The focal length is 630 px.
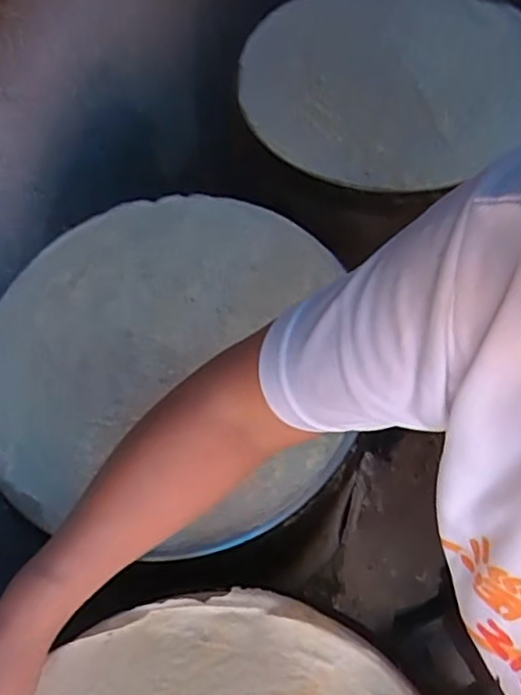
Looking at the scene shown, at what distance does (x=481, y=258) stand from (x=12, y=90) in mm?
780

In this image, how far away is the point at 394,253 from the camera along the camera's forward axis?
291 millimetres

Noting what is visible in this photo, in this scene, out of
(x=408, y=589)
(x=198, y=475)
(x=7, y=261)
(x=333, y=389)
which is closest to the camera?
(x=333, y=389)

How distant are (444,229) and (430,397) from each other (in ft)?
0.262

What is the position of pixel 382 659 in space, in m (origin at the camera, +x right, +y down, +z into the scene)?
(0.088, 0.225, 0.432)

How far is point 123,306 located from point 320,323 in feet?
1.146

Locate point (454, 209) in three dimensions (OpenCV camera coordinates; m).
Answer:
(0.081, -0.057, 0.261)

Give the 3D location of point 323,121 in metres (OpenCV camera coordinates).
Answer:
(0.074, -0.257, 0.738)

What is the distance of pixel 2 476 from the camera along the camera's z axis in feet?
1.875

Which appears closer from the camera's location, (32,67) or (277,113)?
(277,113)

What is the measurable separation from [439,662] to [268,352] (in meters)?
1.059

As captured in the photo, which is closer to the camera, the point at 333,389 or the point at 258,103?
the point at 333,389

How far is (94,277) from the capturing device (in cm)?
65.8

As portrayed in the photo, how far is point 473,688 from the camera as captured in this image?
1.078 metres

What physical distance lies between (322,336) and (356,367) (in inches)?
1.08

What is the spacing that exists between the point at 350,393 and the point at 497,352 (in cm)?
8.9

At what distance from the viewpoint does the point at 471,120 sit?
71.5 centimetres

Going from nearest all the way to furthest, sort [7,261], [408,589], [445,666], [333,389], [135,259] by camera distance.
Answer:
[333,389] → [135,259] → [7,261] → [445,666] → [408,589]

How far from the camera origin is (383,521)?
133.6 cm

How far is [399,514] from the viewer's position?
4.376 feet

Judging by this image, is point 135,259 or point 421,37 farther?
point 421,37

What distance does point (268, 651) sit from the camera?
0.458 meters

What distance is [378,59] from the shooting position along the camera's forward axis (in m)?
0.775
